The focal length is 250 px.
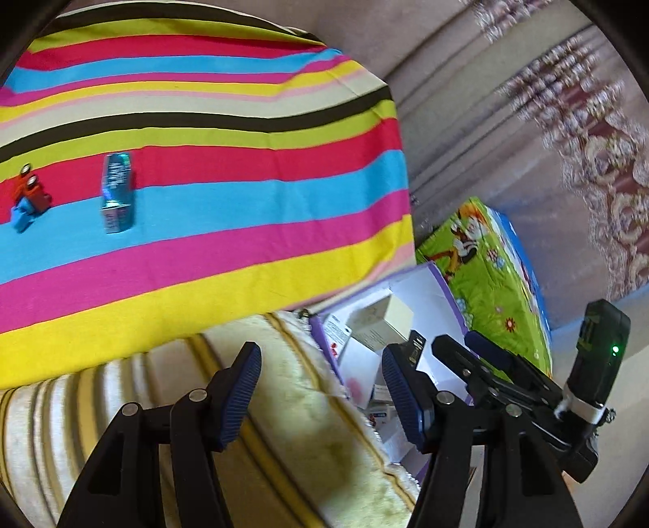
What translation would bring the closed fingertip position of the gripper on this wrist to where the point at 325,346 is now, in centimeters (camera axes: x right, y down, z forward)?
(0.5, 2.4, 9.1)

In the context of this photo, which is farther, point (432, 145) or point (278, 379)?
point (432, 145)

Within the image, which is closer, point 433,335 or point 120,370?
point 120,370

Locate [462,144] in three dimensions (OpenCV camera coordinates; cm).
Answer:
(55.5, -53.1, 75.4)

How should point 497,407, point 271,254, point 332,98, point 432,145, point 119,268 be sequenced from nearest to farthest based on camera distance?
point 497,407 < point 119,268 < point 271,254 < point 332,98 < point 432,145

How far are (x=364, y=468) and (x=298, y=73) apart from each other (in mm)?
618

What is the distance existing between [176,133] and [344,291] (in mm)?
283

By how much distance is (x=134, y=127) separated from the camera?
0.198 metres

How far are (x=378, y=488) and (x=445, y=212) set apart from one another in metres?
1.065

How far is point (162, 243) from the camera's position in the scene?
0.179 metres

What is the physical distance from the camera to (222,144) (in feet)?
0.872

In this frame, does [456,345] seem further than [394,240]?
No

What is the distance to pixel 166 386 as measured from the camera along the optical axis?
0.108m

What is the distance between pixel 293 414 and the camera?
4.95 inches

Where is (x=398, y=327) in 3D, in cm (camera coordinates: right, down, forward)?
(10.2, 6.0, 31.2)

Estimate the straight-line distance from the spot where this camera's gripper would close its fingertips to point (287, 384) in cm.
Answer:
3.5

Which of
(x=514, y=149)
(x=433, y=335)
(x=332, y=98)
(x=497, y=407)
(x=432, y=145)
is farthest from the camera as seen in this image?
(x=432, y=145)

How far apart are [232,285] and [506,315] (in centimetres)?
67.3

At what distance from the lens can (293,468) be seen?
99 mm

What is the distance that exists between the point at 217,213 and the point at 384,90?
381mm

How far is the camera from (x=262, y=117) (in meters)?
0.338

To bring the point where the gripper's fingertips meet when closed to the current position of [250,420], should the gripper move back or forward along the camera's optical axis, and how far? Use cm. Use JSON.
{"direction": "back", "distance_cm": 2.0}

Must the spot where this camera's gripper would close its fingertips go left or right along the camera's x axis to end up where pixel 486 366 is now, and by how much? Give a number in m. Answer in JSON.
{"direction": "right", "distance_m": 0.112}

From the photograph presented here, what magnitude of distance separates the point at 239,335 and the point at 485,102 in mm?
1078

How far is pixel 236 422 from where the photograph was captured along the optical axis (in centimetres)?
7.6

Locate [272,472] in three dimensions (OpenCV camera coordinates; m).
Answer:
(-0.023, 0.092, 0.093)

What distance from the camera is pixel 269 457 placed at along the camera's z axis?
0.099m
